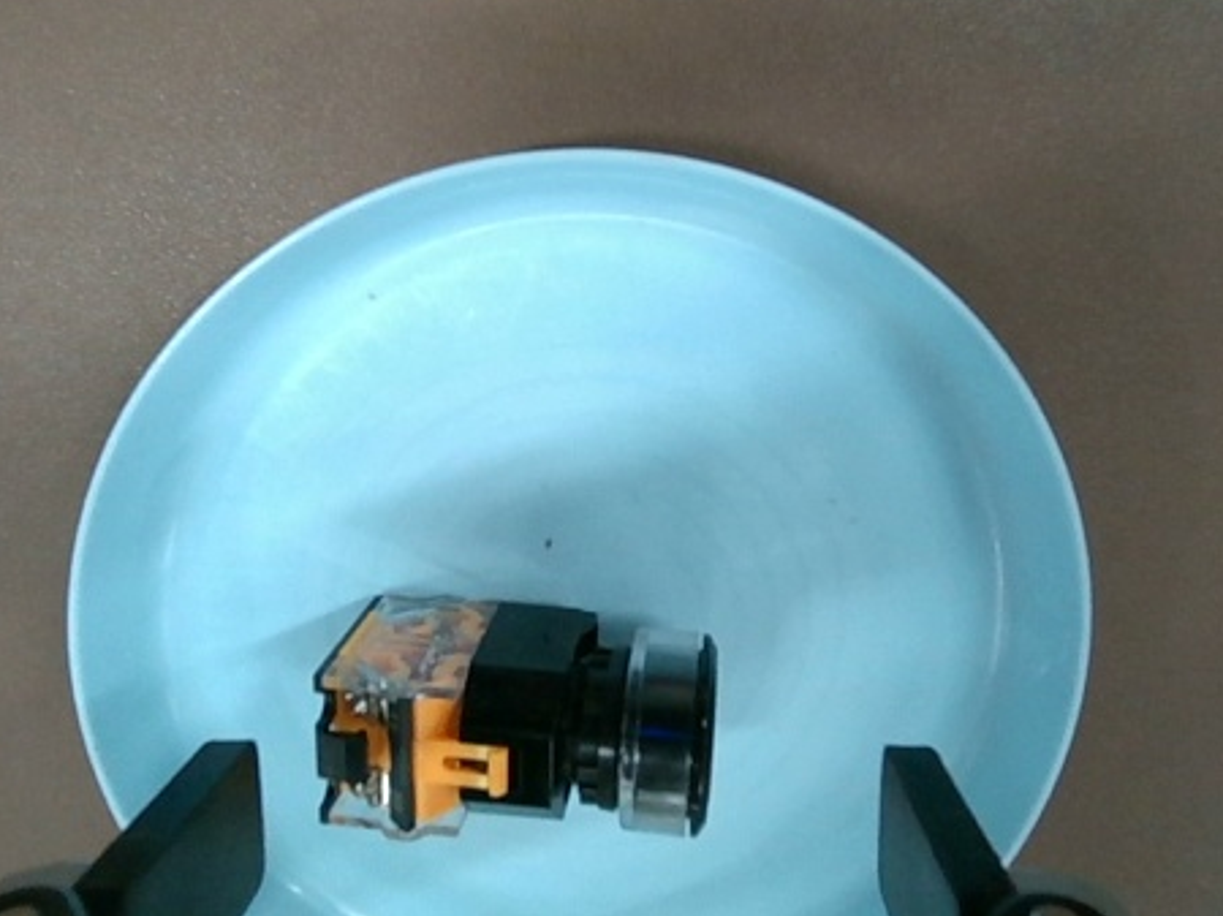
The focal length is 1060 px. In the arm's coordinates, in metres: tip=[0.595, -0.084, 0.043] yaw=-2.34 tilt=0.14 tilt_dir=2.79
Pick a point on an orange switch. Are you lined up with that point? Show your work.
Orange switch: pixel (515, 710)
Where the gripper would land: (570, 770)
Error right in the picture ≈ -0.009 m
Error up in the picture ≈ 0.011 m
Picture right, in the arm's axes = (cos(yaw), sin(yaw)) = (cos(-2.34), sin(-2.34)) = (-0.696, -0.718)
Picture up, in the arm's axes = (-sin(yaw), cos(yaw)) = (0.718, -0.696)
Move = error right × picture right + error up × picture up = -0.009 × (-0.696, -0.718) + 0.011 × (0.718, -0.696) = (0.014, -0.001) m
Goal = tip + move = (0.595, -0.084) + (0.014, -0.001) = (0.609, -0.085) m
Length of the move = √(0.014² + (-0.001)²) = 0.014 m
Lined up (within 0.02 m)? 0.014 < 0.02, so yes
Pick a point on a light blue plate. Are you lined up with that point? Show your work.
Light blue plate: pixel (574, 368)
Where the gripper would land: (570, 770)
Error right in the picture ≈ 0.002 m
Error up in the picture ≈ 0.062 m
Picture right, in the arm's axes = (cos(yaw), sin(yaw)) = (cos(-2.34), sin(-2.34)) = (-0.696, -0.718)
Picture up, in the arm's axes = (-sin(yaw), cos(yaw)) = (0.718, -0.696)
Move = error right × picture right + error up × picture up = 0.002 × (-0.696, -0.718) + 0.062 × (0.718, -0.696) = (0.043, -0.045) m
Goal = tip + move = (0.595, -0.084) + (0.043, -0.045) = (0.638, -0.129) m
Length of the move = √(0.043² + (-0.045)²) = 0.062 m
Lined up (within 0.02 m)? 0.062 ≥ 0.02, so no
